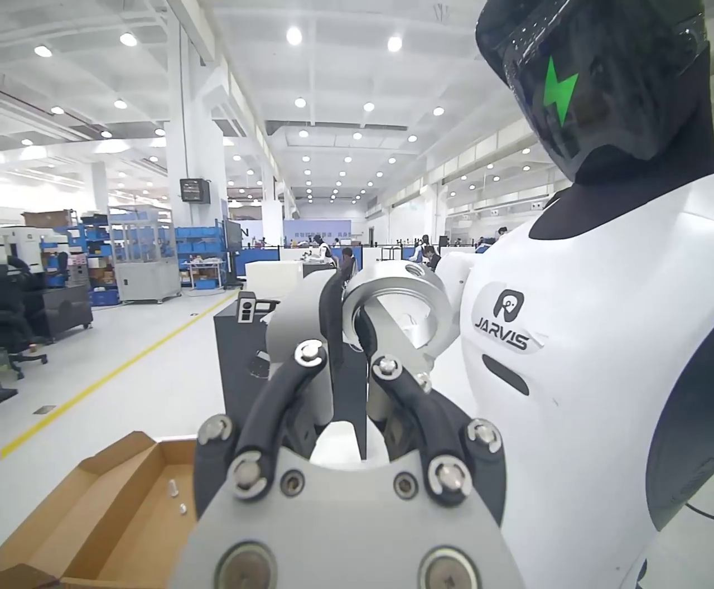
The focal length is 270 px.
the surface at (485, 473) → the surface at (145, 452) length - 79 centimetres
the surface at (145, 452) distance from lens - 59 centimetres
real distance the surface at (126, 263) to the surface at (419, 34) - 695 centimetres
